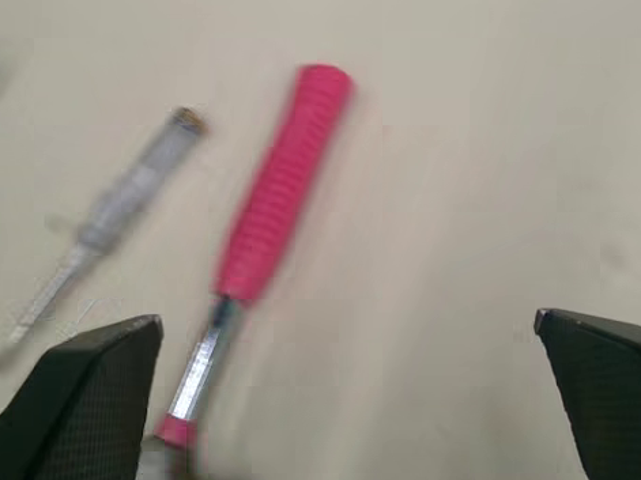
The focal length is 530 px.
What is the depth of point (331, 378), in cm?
17.2
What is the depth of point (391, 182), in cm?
19.7
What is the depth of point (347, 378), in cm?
17.1
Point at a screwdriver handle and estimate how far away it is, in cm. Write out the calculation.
Pixel: (266, 222)
Endpoints: (258, 172), (306, 193)
Span in pixels = √((306 − 258)² + (193 − 172)²) = 52 px
Actual span ≈ 1.9 cm
Depth = focal length × actual span ÷ span in pixels = 530 × 1.9 ÷ 52 = 19.4 cm
